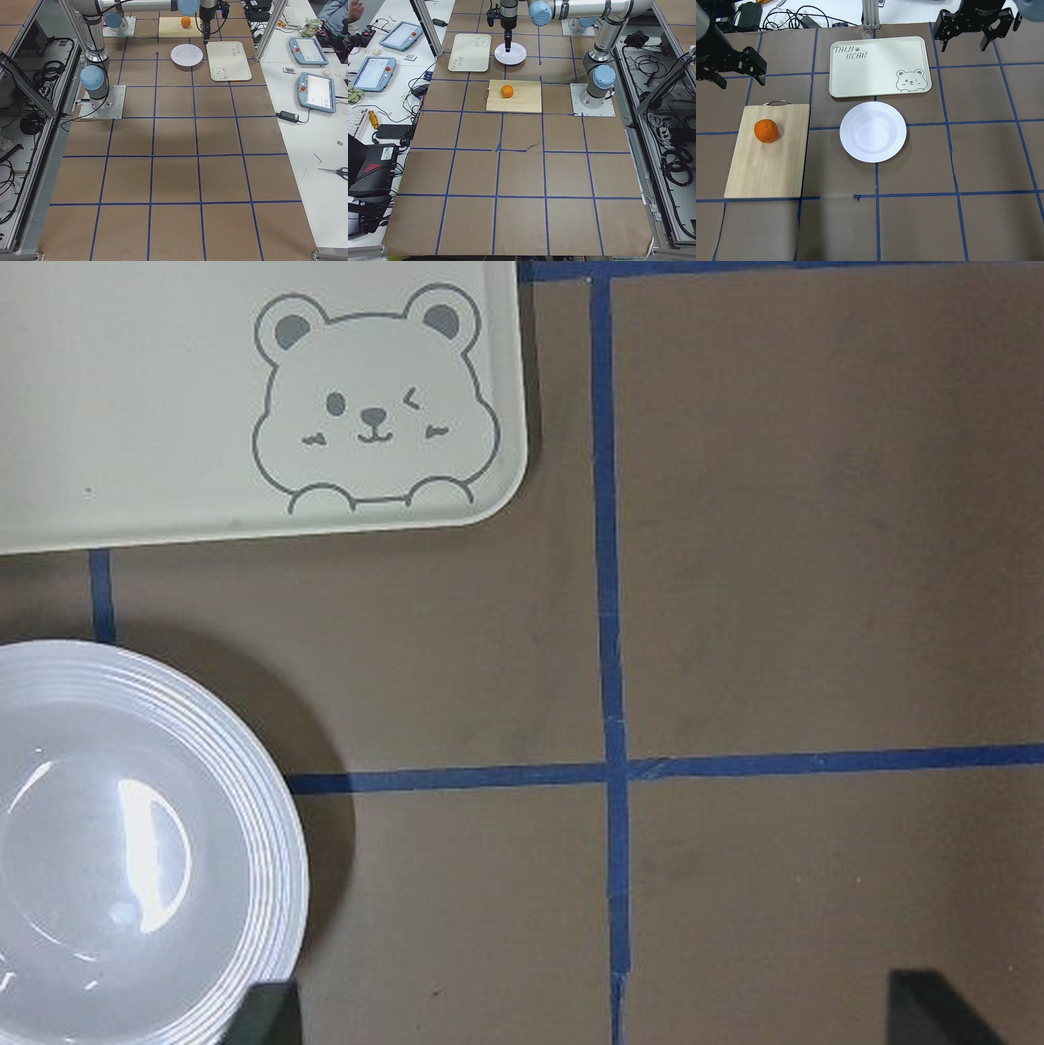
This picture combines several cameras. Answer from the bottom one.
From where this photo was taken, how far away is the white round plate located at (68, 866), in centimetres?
About 47.4 centimetres.
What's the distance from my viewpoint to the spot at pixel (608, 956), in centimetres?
It's about 48.5 centimetres away.
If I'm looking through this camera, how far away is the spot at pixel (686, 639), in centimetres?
I'd estimate 46.6 centimetres.
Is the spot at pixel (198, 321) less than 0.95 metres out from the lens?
Yes.
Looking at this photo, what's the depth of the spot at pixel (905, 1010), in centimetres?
I'd say 14.0 centimetres.
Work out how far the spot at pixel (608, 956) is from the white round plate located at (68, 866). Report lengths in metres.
I'd say 0.272 metres.
